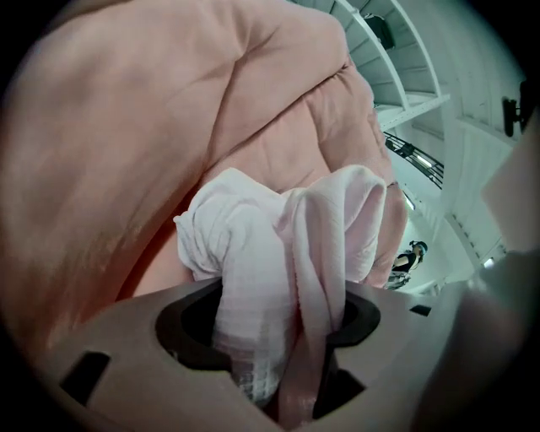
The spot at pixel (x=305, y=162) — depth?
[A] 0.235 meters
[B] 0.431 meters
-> [A] 0.235 meters
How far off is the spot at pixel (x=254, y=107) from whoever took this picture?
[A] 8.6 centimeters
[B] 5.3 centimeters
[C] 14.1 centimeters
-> [C] 14.1 centimeters
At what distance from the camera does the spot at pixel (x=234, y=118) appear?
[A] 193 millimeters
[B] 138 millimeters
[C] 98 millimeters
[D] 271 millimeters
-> [B] 138 millimeters
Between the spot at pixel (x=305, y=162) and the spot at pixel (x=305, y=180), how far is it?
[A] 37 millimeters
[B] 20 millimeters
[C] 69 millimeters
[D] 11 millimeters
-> [A] 37 millimeters
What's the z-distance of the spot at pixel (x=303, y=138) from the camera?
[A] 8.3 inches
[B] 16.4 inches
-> [A] 8.3 inches
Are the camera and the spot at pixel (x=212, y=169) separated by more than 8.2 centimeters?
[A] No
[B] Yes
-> [B] Yes
